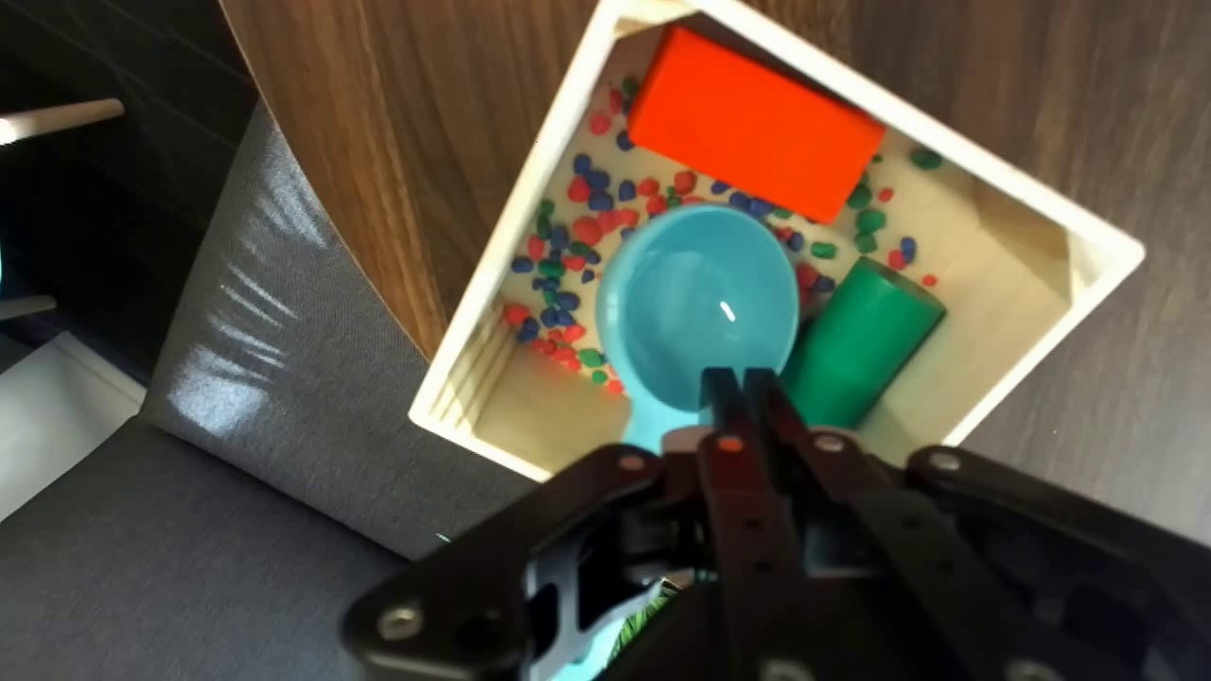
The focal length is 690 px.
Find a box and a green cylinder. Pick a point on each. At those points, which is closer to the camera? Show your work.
Box: at (922, 127), depth ≈ 14.6 cm
Green cylinder: at (867, 340), depth ≈ 20.8 cm
Depths: 14.6 < 20.8
Closer: box
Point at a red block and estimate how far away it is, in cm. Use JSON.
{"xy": [757, 123], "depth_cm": 17.5}
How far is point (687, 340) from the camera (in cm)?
19.6
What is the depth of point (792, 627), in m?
0.07
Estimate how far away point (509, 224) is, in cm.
16.4
